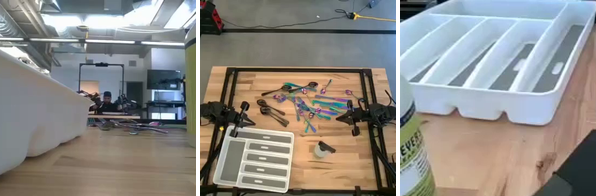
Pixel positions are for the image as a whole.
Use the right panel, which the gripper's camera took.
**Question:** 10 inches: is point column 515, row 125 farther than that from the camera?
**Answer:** Yes

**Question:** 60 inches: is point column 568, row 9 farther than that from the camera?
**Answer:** No

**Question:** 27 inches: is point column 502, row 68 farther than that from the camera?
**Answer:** No

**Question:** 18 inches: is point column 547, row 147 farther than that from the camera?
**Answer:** No

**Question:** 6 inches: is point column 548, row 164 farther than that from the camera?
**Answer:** Yes

